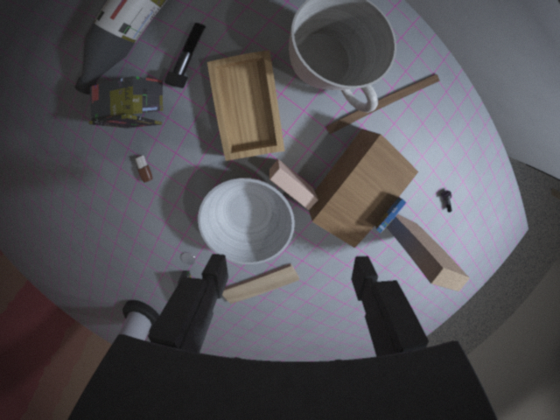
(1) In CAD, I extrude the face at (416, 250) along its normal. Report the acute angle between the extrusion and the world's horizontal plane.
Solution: 0°
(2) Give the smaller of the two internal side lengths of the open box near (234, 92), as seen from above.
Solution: 5.5 centimetres
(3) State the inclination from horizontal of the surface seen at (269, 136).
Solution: 0°
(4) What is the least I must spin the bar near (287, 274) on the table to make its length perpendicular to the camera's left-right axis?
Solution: 69°
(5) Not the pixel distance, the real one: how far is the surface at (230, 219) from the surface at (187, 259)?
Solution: 10.9 centimetres
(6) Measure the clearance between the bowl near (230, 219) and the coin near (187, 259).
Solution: 7.2 centimetres
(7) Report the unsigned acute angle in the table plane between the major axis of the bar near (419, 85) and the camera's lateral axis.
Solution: 30°
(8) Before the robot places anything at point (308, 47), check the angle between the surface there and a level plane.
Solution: 0°
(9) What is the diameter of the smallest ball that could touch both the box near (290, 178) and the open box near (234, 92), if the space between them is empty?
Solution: 1.4 centimetres
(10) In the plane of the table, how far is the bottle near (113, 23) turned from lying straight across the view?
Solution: 50°
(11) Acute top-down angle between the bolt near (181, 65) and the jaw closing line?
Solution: 65°
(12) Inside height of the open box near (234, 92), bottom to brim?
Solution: 1.7 centimetres
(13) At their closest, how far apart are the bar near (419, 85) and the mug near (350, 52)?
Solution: 2.7 centimetres
